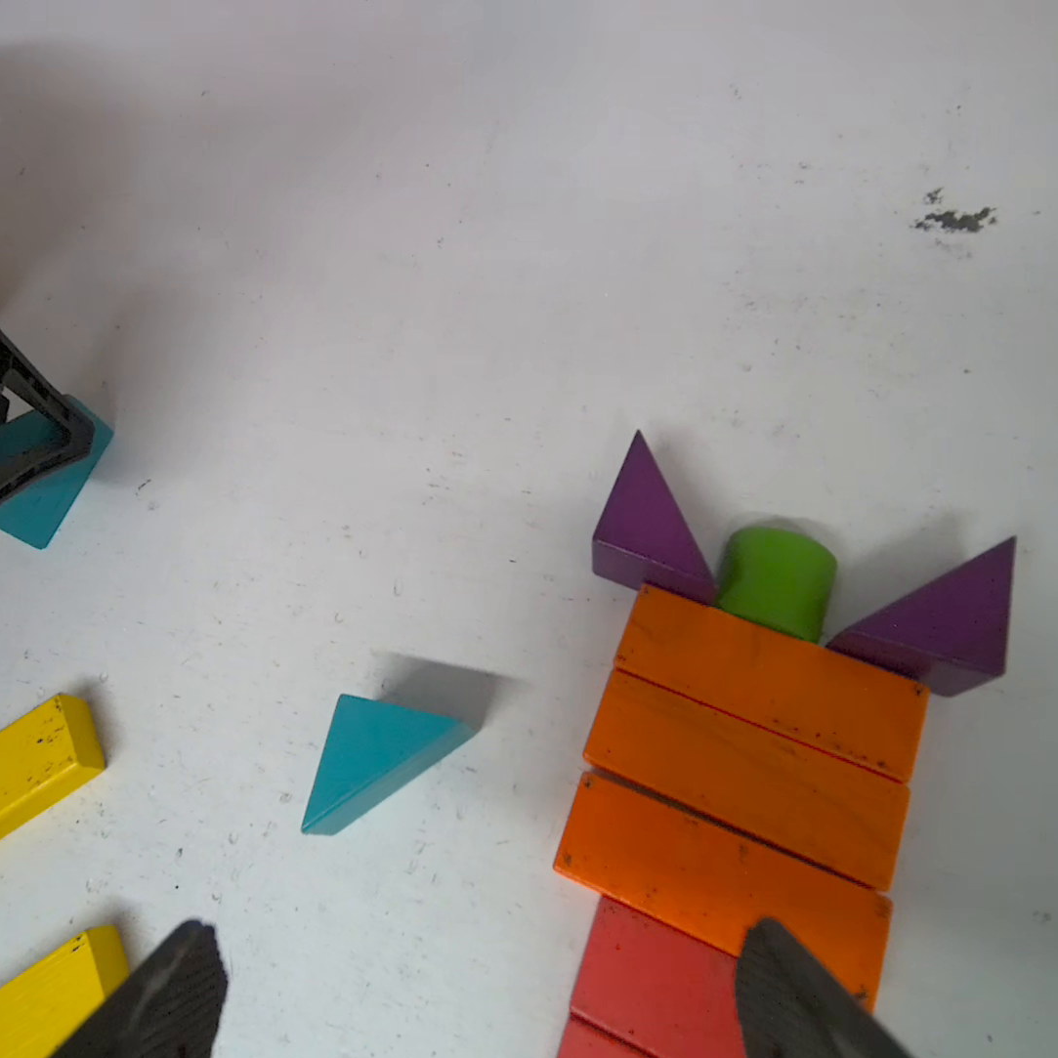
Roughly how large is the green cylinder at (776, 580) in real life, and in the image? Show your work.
Real size ≈ 3.2 cm
Edges: (765, 626), (789, 530)
Size in pixels = √((789 − 765)² + (626 − 530)²) = 99 px
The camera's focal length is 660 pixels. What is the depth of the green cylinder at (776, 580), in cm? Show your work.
Depth = focal length × real size / size in pixels = 660 × 3.2 / 99 = 21.3 cm
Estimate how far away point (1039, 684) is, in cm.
20.5
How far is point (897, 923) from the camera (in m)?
0.192
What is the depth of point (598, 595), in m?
0.238
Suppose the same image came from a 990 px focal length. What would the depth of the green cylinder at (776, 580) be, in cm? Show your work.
Depth = focal length × real size / size in pixels = 990 × 3.2 / 99 = 32.0 cm
